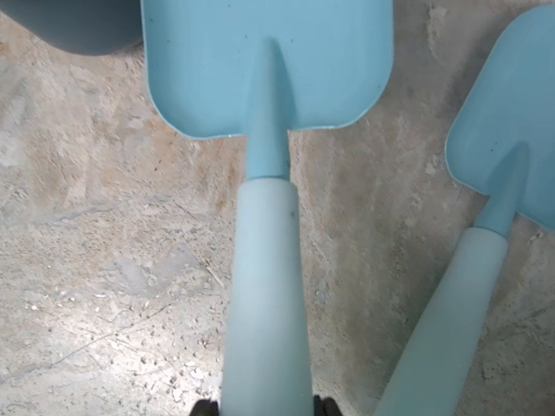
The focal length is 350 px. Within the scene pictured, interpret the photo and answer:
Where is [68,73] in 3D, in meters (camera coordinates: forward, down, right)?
(0.175, -0.064, -0.107)

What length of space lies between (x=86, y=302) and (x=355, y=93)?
0.148m

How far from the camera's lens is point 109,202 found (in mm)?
167

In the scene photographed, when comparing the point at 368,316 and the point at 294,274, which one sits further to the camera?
the point at 368,316

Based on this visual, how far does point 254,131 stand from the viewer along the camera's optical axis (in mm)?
110

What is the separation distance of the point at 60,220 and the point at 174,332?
3.02 inches

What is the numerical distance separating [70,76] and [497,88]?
0.202m

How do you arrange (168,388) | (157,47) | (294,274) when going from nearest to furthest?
1. (294,274)
2. (157,47)
3. (168,388)

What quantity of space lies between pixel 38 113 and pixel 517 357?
0.821 ft

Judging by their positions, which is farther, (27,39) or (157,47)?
(27,39)

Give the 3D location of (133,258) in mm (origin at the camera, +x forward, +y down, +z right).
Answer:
(164, 23, -70)

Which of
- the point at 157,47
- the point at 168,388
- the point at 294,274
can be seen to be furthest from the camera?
the point at 168,388

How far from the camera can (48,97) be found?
0.173m

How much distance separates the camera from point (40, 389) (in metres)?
0.158

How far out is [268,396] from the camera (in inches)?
2.64

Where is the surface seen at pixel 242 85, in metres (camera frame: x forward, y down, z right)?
(0.129, -0.041, -0.013)

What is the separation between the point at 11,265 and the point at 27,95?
8.1 centimetres

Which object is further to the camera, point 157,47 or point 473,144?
point 473,144

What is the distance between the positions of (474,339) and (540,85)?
10.7 centimetres

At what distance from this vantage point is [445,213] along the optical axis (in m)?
0.166

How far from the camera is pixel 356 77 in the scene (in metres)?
0.132

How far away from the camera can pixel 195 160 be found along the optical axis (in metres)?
0.169

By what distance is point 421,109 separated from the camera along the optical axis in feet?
0.563
